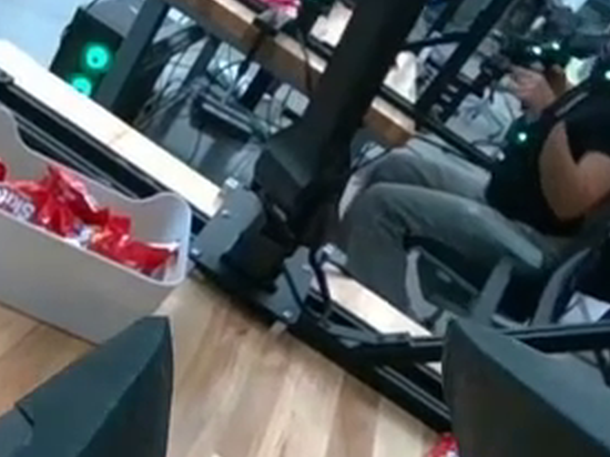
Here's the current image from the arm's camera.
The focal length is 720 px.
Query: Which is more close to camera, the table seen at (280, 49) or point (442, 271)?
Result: the table seen at (280, 49)
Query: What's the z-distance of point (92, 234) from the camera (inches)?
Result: 21.4in
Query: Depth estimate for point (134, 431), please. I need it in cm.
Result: 7.8cm
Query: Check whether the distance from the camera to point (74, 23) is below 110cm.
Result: no
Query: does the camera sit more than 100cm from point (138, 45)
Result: yes
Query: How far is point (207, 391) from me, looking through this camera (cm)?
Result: 58.2cm
